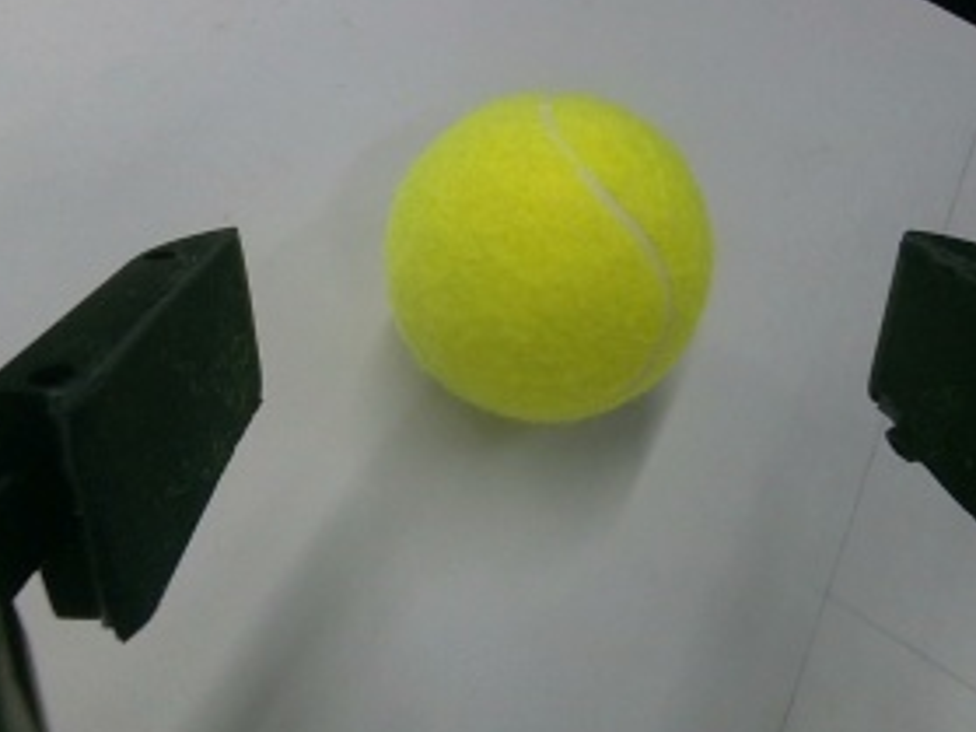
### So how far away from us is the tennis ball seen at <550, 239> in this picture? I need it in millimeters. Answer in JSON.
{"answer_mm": 128}

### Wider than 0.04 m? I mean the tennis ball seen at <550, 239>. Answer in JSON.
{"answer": true}

